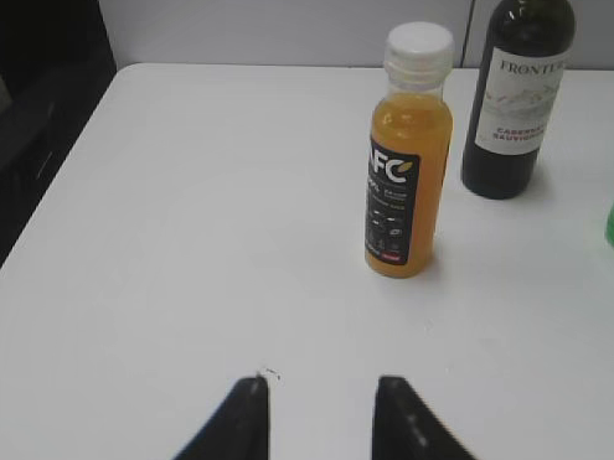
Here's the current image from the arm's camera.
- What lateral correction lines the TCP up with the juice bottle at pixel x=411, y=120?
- right by 5.8 centimeters
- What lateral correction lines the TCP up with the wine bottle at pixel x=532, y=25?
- right by 14.8 centimeters
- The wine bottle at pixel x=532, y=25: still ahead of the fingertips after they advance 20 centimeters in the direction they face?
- yes
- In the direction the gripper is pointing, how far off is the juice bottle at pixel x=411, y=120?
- around 27.8 centimeters
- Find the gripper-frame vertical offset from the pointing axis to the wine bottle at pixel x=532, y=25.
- up by 7.7 centimeters
